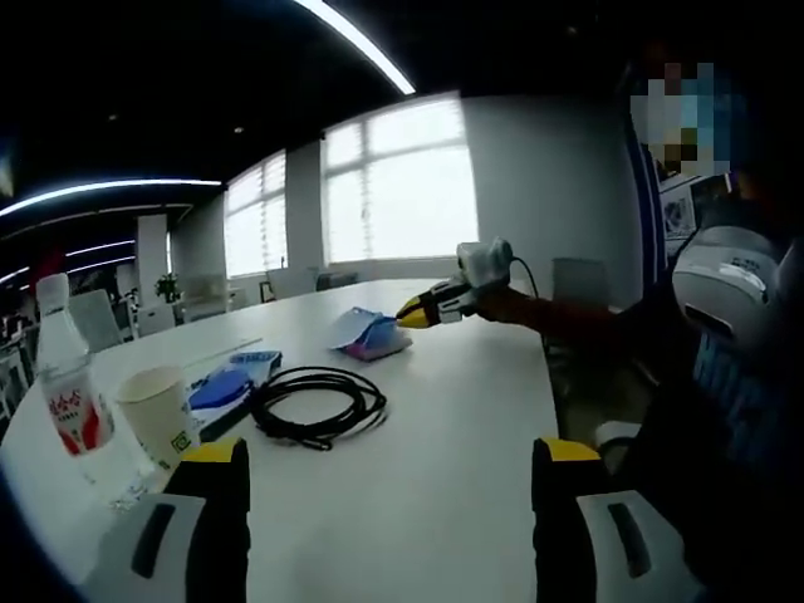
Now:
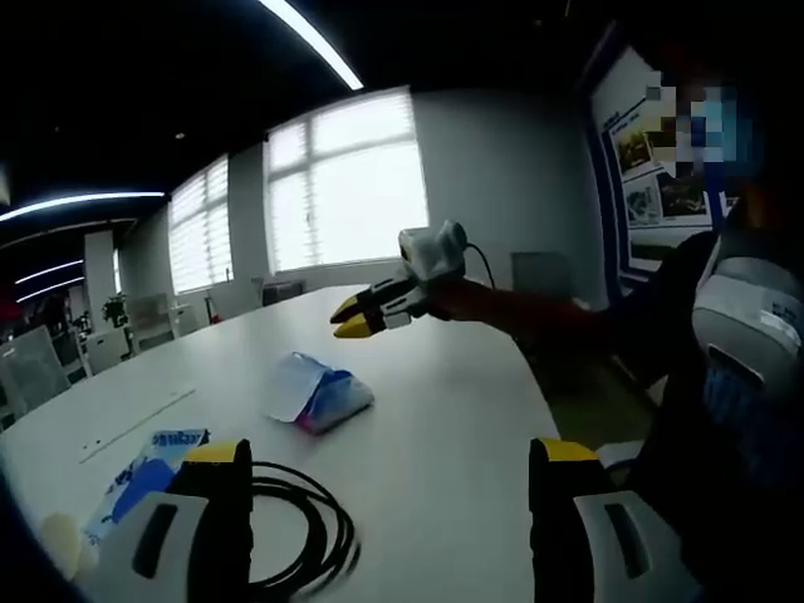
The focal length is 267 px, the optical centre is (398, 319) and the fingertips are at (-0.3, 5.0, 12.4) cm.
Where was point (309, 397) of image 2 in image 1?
[363, 331]
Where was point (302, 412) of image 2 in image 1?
[356, 341]
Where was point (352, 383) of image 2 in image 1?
[396, 327]
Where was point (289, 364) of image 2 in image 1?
[347, 316]
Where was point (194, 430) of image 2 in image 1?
[270, 351]
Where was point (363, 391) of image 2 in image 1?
[404, 335]
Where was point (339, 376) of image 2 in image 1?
[387, 320]
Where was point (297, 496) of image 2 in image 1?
[347, 388]
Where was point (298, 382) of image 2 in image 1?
[354, 324]
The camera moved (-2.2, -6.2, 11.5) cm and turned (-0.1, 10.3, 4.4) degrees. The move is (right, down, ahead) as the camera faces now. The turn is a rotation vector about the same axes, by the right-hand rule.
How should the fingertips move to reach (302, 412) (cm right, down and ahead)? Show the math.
Same point in image 1: (356, 341)
Lens distortion: too large to triangulate
Estimated depth: about 26.8 cm
Right of the camera: about -10.7 cm
Down from the camera: about 10.2 cm
From the fingertips = (right, down, depth) - fingertips = (-10.7, 10.2, 26.8) - (-0.3, 5.0, 12.4) = (-10.4, 5.2, 14.4) cm
Would the fingertips close on that exact spot? no
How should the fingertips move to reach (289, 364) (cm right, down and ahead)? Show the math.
Same point in image 1: (347, 316)
Lens distortion: too large to triangulate
Estimated depth: about 34.3 cm
Right of the camera: about -15.1 cm
Down from the camera: about 6.2 cm
From the fingertips = (right, down, depth) - fingertips = (-15.1, 6.2, 34.3) - (-0.3, 5.0, 12.4) = (-14.8, 1.2, 21.9) cm
Would the fingertips close on that exact spot? no
